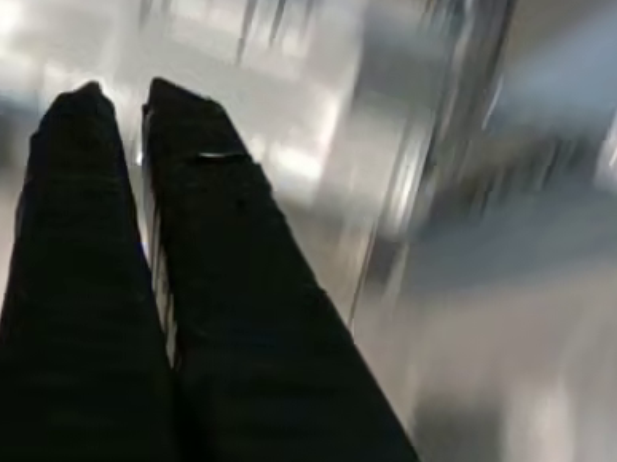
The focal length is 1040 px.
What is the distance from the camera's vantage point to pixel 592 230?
63.8 centimetres

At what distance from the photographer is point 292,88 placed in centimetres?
67.9

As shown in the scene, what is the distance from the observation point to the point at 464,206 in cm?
76.2

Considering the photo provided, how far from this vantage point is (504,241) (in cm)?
73.0

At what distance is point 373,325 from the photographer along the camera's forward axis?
952 millimetres

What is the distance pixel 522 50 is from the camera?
0.501 meters

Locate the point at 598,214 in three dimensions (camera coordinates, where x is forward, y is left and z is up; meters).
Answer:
(0.626, -0.151, 0.011)

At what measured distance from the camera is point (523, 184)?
68.2 cm

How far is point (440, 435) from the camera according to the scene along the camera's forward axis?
3.128ft

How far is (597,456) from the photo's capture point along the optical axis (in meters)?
0.990
